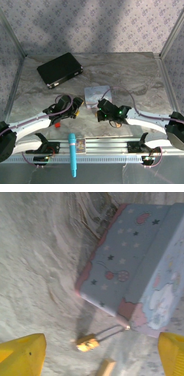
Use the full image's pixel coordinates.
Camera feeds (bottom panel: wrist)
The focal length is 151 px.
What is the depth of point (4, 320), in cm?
12.1
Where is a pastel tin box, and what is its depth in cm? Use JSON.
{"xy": [142, 260], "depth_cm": 13.3}
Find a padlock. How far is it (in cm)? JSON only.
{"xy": [88, 342], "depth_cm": 19.8}
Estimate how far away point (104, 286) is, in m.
0.145
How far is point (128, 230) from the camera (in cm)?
15.4
